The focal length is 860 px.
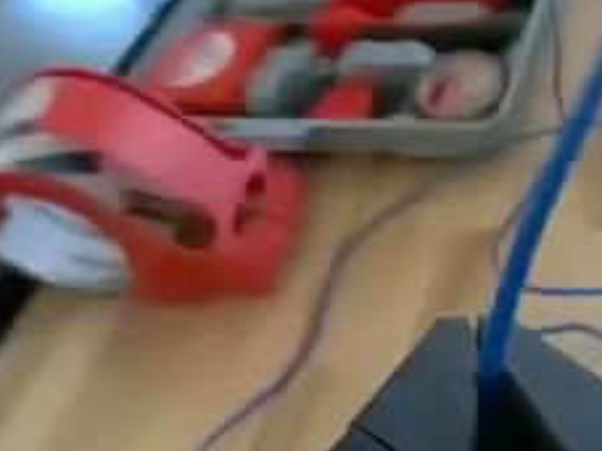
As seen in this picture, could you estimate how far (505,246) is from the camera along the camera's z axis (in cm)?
32.8

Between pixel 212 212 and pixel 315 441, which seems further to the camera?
pixel 212 212

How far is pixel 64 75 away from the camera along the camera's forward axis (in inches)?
13.94

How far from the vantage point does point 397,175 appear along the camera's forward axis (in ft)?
1.232

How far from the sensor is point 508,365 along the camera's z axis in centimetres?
8.8

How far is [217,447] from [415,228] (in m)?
0.117

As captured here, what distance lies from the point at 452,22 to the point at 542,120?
69mm

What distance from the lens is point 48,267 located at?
0.387 meters

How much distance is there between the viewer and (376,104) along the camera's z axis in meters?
0.391

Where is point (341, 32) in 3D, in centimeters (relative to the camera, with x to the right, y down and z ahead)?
(2.1, -9.6, 42.6)

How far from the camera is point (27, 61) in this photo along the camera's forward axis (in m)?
2.404

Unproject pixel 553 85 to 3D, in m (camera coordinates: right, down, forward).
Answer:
(0.114, -0.063, 0.377)

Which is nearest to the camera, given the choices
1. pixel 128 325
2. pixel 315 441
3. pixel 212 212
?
pixel 315 441

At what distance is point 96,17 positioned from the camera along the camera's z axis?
2453mm

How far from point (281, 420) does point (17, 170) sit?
0.441 feet

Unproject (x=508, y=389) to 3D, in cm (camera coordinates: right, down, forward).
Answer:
(2.1, 1.6, 8.3)

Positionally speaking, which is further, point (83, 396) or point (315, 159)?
point (315, 159)

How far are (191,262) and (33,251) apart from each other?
0.085m

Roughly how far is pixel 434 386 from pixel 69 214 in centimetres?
30.1

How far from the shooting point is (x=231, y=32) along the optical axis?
448mm

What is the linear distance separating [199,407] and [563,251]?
0.151 metres

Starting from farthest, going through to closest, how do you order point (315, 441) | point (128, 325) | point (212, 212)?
point (128, 325)
point (212, 212)
point (315, 441)

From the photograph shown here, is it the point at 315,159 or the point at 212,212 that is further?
the point at 315,159
